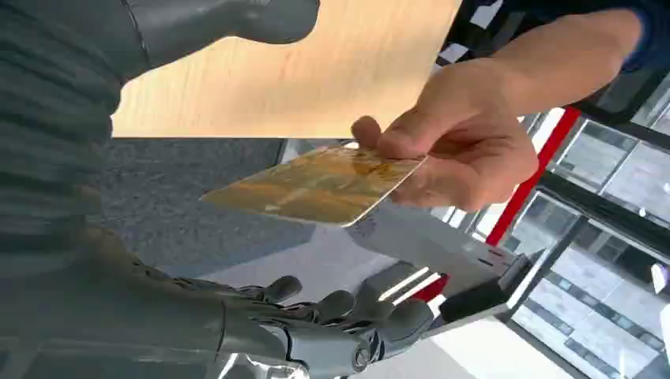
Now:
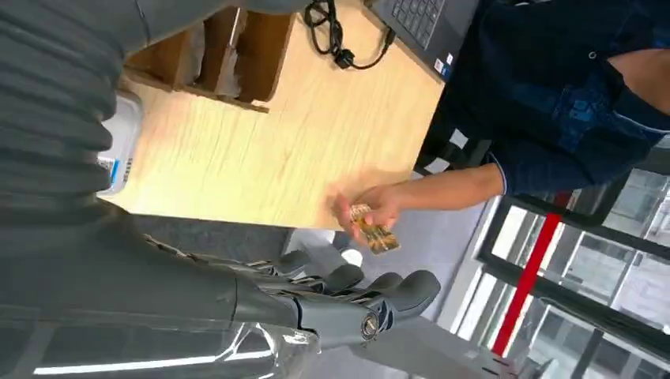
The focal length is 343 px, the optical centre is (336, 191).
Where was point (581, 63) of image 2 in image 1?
out of view
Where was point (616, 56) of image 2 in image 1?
out of view
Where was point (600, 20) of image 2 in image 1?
out of view
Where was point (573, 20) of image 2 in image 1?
out of view
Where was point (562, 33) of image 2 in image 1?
out of view
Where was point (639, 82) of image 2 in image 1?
out of view
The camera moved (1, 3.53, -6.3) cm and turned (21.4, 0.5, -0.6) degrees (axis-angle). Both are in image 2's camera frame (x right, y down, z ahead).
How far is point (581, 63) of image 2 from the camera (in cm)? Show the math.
Same point in image 1: out of view, so can't triangulate
Depth ≈ 55.7 cm
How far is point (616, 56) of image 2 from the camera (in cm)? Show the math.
Same point in image 1: out of view, so can't triangulate
Depth ≈ 53.9 cm
